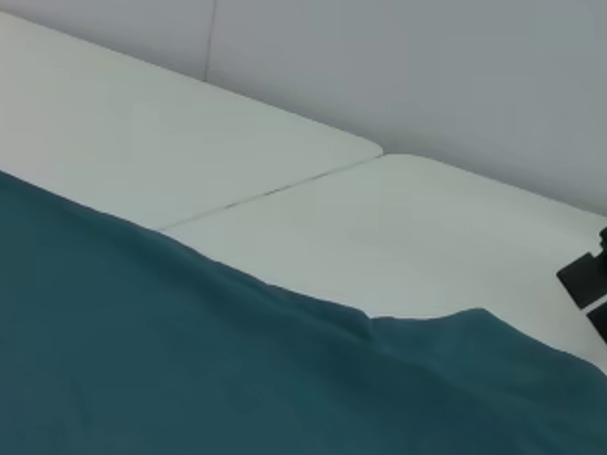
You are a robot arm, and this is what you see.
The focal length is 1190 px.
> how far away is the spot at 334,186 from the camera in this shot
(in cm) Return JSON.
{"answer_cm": 76.6}
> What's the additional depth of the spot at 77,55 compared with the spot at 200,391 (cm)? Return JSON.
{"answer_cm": 47.2}
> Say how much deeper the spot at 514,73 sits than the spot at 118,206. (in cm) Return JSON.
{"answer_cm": 17.2}
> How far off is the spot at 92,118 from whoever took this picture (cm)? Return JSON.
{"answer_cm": 80.6}
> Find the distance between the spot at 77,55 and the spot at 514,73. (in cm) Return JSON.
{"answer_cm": 35.2}
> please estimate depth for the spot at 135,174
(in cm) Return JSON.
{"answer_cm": 71.8}
